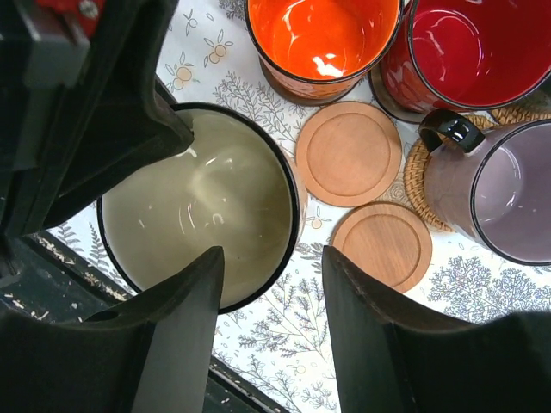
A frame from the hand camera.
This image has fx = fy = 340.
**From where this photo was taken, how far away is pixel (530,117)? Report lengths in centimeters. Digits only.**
27.4

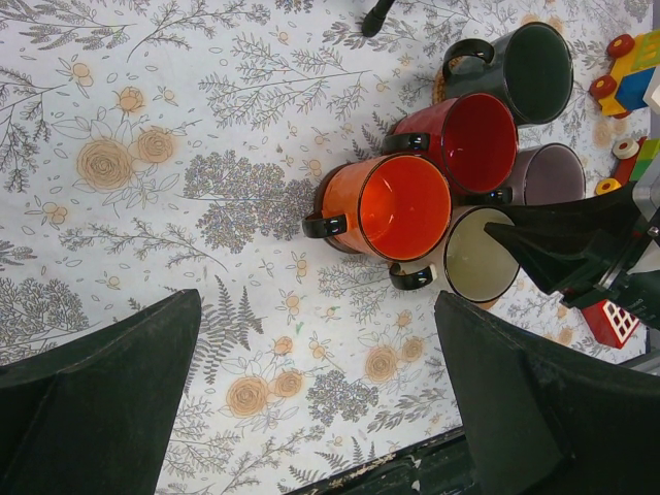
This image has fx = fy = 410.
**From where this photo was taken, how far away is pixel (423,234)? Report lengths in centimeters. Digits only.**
35.3

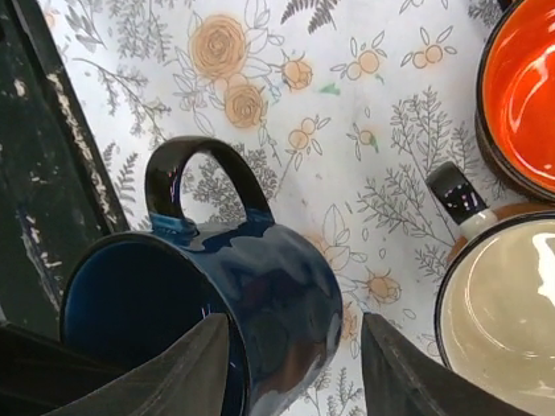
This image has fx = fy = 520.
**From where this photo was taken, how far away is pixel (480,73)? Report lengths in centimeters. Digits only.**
20.1

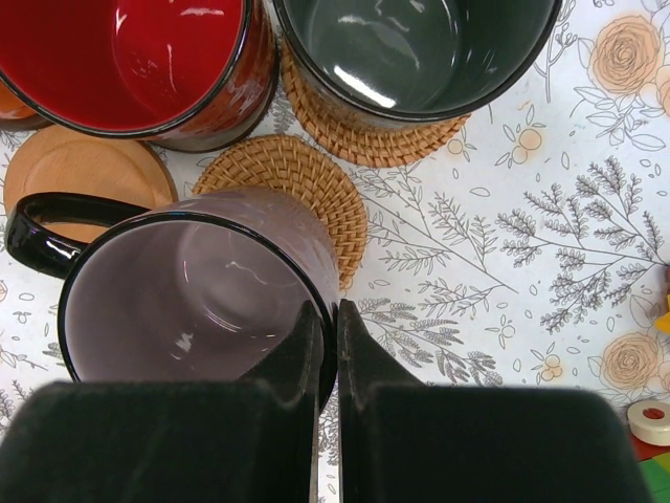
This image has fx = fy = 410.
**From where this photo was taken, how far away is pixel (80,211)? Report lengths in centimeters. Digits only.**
15.0

